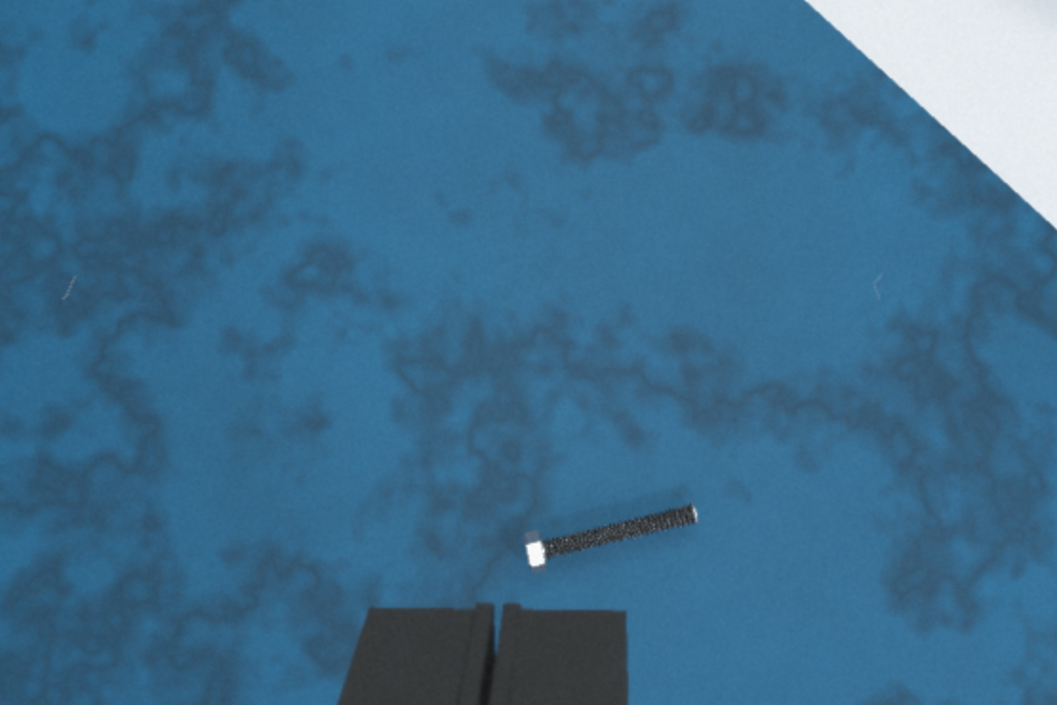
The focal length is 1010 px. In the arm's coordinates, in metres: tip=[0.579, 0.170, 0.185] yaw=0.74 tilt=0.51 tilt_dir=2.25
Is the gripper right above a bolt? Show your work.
Bolt: at (604, 536)
Spot straight below the gripper: (539, 518)
Offset right in the picture ≈ 0.015 m
Offset up in the picture ≈ -0.003 m
Picture right, in the arm's axes = (cos(yaw), sin(yaw)) = (cos(0.74), sin(0.74)) = (0.738, 0.674)
Picture up, in the arm's axes = (-sin(yaw), cos(yaw)) = (-0.674, 0.738)
Move = offset right × picture right + offset up × picture up = 0.015 × (0.738, 0.674) + (-0.003) × (-0.674, 0.738) = (0.013, 0.008) m
Goal = tip + move = (0.579, 0.170) + (0.013, 0.008) = (0.592, 0.178) m
Distance to move = √(0.013² + 0.008²) = 0.015 m
Lined up (within 0.02 m)? 0.015 < 0.02, so yes
